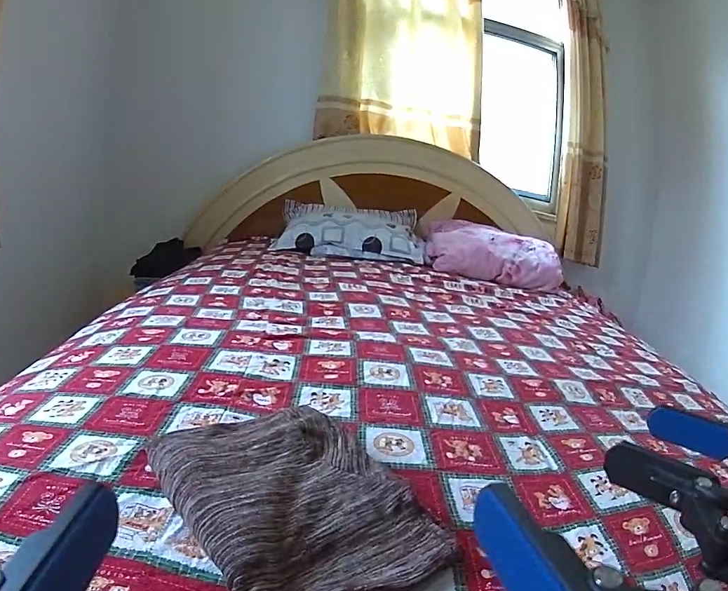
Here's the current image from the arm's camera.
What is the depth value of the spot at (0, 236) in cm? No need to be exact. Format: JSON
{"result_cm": 109}
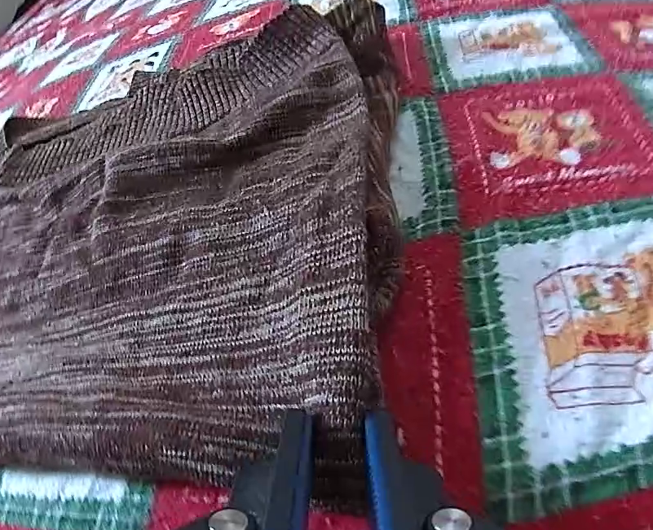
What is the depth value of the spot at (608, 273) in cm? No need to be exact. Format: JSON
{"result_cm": 13}
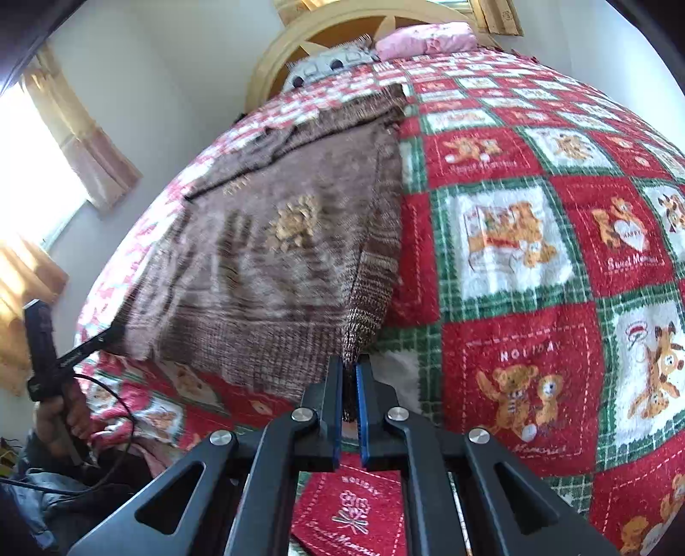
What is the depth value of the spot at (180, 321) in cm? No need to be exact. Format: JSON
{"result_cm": 20}
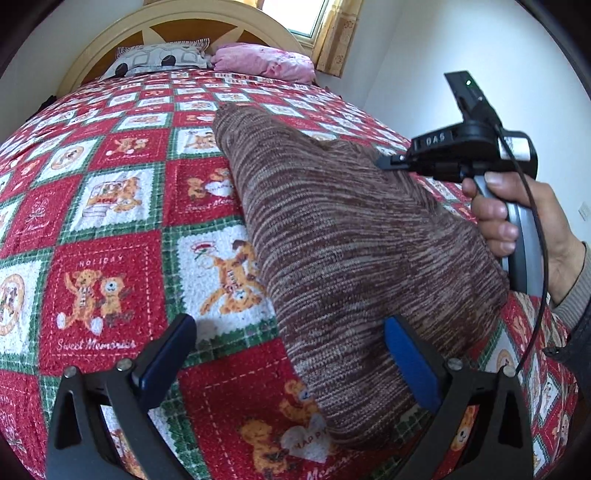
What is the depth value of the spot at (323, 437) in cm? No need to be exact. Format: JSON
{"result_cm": 8}
